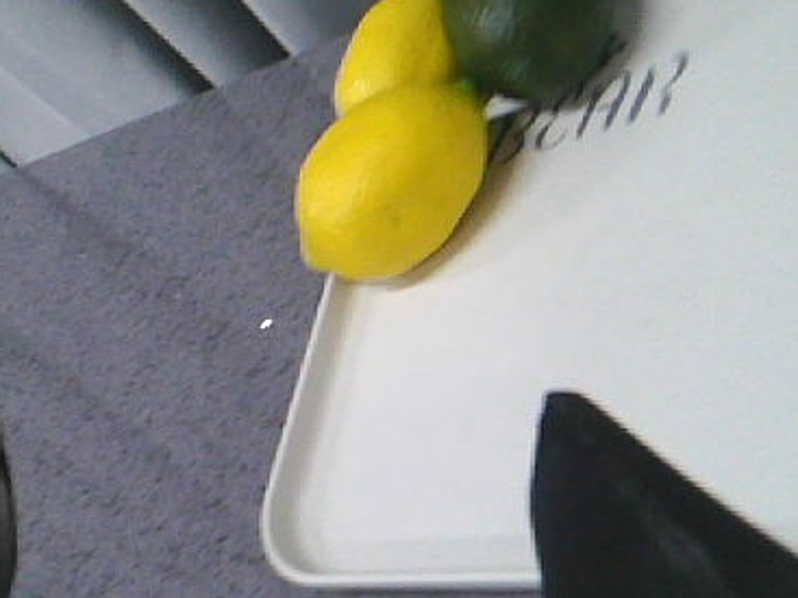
Right now, the tray at [712, 246] is 272 mm from the gripper tips.
